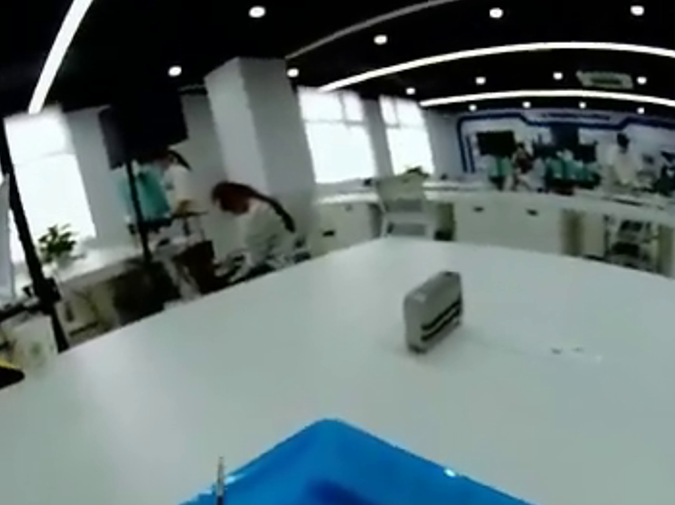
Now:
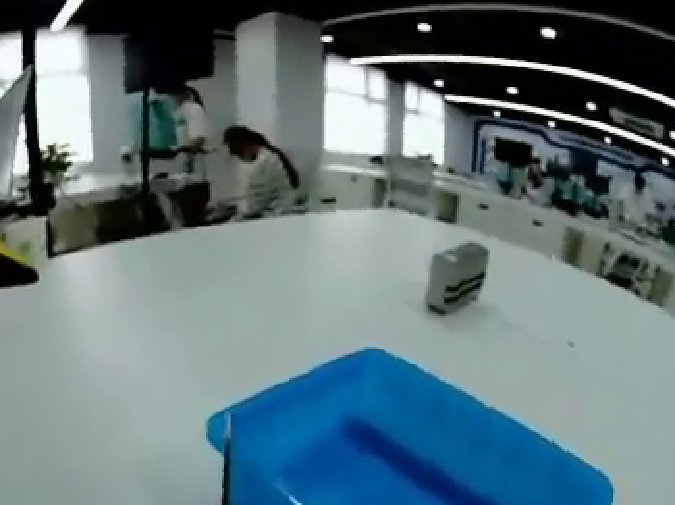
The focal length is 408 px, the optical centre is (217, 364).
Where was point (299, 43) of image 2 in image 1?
[267, 83]
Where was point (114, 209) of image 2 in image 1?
[124, 281]
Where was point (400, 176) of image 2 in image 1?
[391, 197]
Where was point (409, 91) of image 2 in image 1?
[385, 106]
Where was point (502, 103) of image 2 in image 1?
[475, 95]
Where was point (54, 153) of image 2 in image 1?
[57, 234]
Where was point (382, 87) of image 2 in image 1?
[358, 108]
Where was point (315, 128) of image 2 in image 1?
[303, 163]
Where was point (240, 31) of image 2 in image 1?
[209, 83]
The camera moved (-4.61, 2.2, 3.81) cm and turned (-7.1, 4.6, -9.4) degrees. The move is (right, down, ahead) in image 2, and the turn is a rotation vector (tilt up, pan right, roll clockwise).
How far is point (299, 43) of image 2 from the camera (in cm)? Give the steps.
In image 1: (267, 83)
Lens distortion: too large to triangulate
Depth by eye ≈ 305.8 cm
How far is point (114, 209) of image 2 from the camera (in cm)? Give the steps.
In image 1: (124, 281)
Lens distortion: too large to triangulate
Depth by eye ≈ 258.5 cm
